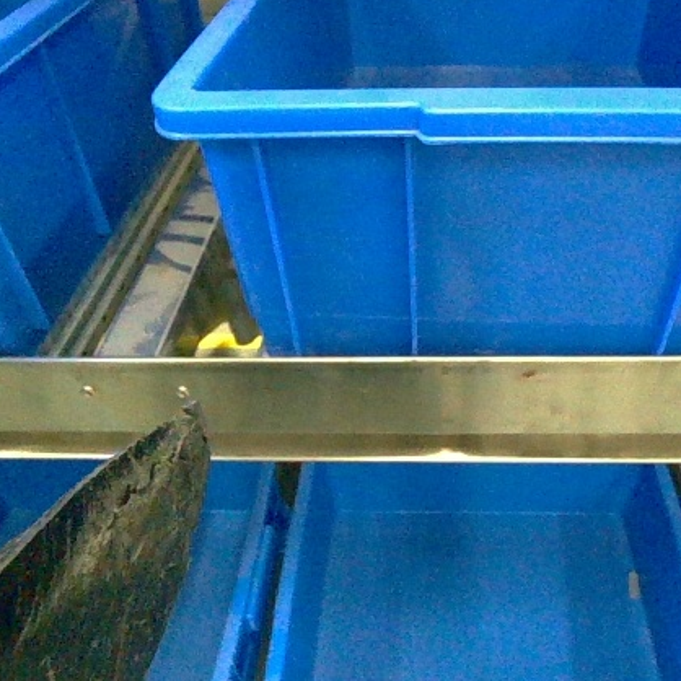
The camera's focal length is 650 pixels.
<question>If the hand keeps moving straight where it points, how far until the fingertips are level with the blue bin at x=41, y=21? Round it.</question>
<answer>33 centimeters</answer>
<question>What horizontal-and-vertical displacement aligns the gripper with the blue bin at x=41, y=21? Round it.</question>
<answer>Left 23 centimeters, up 2 centimeters</answer>
